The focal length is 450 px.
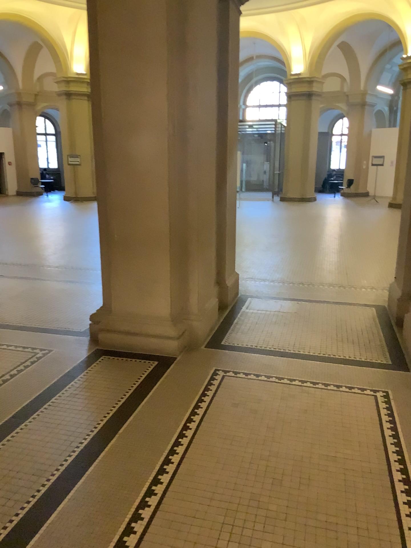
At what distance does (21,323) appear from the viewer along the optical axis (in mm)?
4371

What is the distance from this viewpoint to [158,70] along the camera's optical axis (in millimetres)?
3352

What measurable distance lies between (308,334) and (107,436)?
222 cm

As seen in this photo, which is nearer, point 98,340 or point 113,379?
point 113,379

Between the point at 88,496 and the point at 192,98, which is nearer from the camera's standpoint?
the point at 88,496

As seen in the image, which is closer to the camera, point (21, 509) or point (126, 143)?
point (21, 509)

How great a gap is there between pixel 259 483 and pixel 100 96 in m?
2.88

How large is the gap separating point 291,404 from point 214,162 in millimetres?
2087

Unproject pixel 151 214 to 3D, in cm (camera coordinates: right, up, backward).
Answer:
(-42, 43, -359)

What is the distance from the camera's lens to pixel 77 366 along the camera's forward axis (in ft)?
11.4

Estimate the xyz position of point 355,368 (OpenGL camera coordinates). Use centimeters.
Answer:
(115, -77, -348)

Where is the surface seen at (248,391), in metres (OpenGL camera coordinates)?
(0.30, -0.85, -3.11)

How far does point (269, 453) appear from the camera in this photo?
2434 millimetres

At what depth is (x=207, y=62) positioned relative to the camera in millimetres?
3680

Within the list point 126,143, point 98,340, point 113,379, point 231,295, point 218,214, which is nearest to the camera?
point 113,379

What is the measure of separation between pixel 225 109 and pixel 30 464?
9.78ft

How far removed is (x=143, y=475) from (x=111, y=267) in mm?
1892

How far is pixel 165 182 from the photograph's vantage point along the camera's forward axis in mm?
3564

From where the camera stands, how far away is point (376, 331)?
4172mm

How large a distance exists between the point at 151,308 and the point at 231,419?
1.31 meters

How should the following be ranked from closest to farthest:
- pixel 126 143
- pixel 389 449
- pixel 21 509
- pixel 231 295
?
pixel 21 509 < pixel 389 449 < pixel 126 143 < pixel 231 295

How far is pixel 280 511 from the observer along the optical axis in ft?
6.66

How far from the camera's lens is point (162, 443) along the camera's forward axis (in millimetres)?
2521
